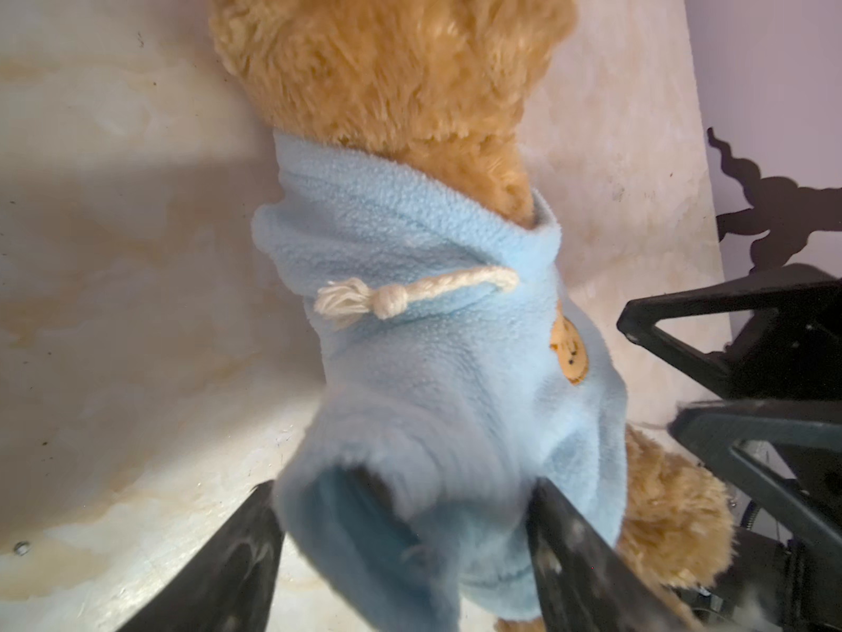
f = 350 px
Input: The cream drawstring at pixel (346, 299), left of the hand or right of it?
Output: left
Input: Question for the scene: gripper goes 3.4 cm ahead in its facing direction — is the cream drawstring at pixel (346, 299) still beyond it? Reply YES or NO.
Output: NO
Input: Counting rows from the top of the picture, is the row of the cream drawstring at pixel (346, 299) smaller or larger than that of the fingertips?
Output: smaller
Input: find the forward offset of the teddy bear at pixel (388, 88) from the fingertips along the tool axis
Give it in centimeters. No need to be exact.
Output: about 5 cm
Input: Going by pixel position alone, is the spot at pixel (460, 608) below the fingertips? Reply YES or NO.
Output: YES
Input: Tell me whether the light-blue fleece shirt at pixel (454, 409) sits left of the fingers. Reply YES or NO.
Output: NO
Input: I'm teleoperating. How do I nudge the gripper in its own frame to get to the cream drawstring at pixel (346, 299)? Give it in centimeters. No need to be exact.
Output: left by 1 cm, up by 5 cm, forward by 2 cm
